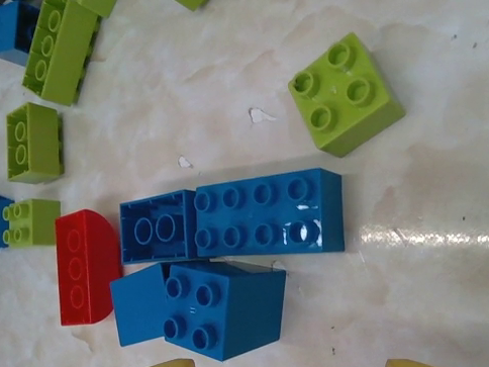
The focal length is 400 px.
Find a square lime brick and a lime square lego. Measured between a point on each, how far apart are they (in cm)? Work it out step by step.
Square lime brick: pixel (345, 100), depth ≈ 14.3 cm
Lime square lego: pixel (35, 149), depth ≈ 26.1 cm
Offset across the image ≈ 18.8 cm
Depth offset = 26.1 - 14.3 = 11.8 cm
Total distance = √(offset across the image² + depth offset²) = √(18.8² + 11.8²) = 22.2 cm
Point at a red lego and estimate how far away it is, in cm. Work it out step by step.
Position in the image: (89, 264)
Edge pixels: (85, 209), (92, 322)
Span in pixels = √((92 - 85)² + (322 - 209)²) = 113 px
Real span ≈ 6.3 cm
Distance = focal length × real span / span in pixels = 400 × 6.3 / 113 = 22.3 cm
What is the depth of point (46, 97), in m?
0.254
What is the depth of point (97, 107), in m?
0.258
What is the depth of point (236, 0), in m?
0.197
